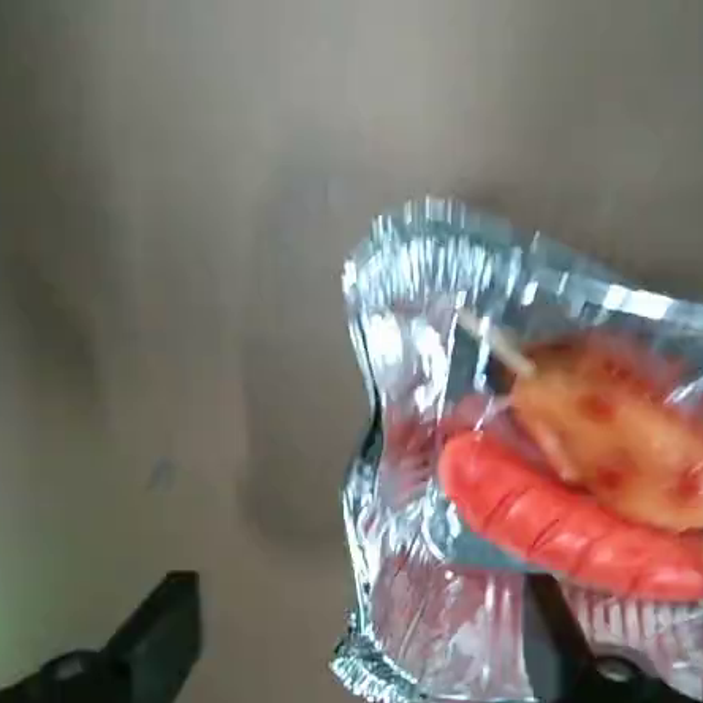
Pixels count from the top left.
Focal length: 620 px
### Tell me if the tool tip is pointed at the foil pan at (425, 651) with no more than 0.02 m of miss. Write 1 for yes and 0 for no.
0

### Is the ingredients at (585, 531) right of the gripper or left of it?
Right!

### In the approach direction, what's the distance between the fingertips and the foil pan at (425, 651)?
That'd be 21 mm.

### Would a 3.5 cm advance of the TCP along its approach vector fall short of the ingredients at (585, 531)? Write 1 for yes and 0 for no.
0

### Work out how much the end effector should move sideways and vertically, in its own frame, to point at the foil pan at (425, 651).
It's 16 mm to the right and 30 mm down.

